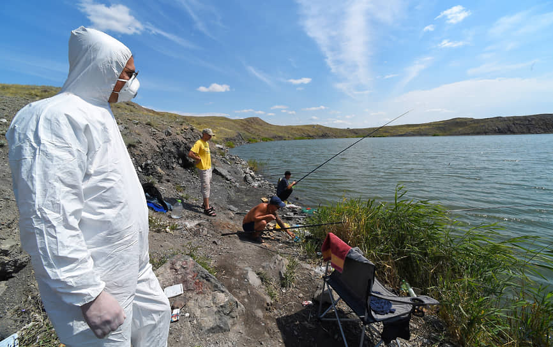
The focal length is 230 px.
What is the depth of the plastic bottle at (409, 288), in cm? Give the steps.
Opposite edges: (402, 280), (415, 296)
True size: about 37.4 cm
Size in pixels = sqrt((415 - 402)^2 + (296 - 280)^2) = 21 px
Distance from the camera = focal length * true size / size in pixels = 230 * 37.4 / 21 = 409.6 cm
